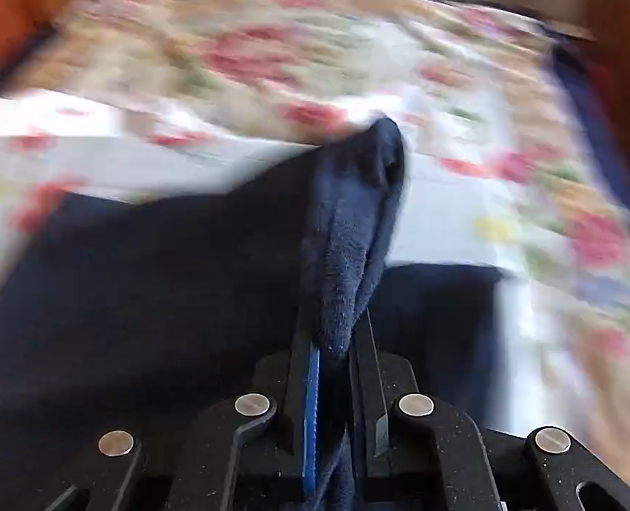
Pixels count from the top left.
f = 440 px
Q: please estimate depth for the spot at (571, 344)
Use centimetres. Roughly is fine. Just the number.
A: 46
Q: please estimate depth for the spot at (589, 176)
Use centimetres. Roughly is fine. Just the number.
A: 64
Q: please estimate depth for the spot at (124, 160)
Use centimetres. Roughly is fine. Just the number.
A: 30
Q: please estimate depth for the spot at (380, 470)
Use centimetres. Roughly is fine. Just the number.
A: 7
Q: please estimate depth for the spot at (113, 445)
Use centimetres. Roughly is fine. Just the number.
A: 7
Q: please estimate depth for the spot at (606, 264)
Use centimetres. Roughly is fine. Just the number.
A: 53
